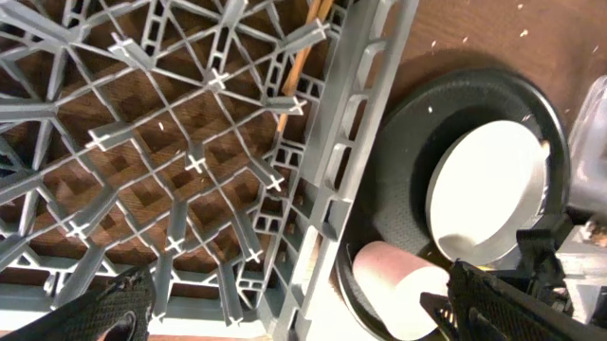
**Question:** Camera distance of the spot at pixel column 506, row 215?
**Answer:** 42.0 centimeters

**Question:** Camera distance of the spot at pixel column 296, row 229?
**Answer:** 29.8 centimeters

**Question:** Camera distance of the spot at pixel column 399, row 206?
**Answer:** 36.1 centimeters

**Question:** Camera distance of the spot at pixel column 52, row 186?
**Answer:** 24.3 centimeters

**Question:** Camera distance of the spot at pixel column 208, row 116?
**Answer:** 27.0 centimeters

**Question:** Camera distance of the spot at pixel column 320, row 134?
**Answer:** 27.4 centimeters

